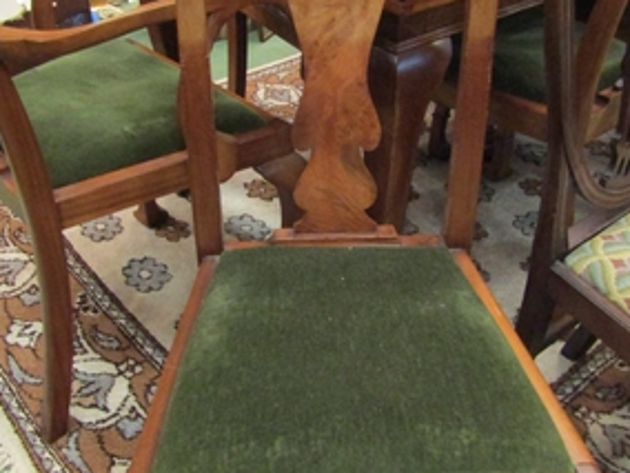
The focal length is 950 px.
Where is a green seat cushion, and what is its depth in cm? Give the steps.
Position in the image: (349, 378)
Edge pixels: (180, 374), (531, 383)
Size in the image = √((531 - 180)² + (383 - 374)²) = 351 px
True size ≈ 35.4 cm
Distance = focal length × true size / size in the image = 950 × 35.4 / 351 = 95.8 cm
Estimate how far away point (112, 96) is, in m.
1.42
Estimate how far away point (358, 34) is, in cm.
107.7
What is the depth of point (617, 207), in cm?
121.5
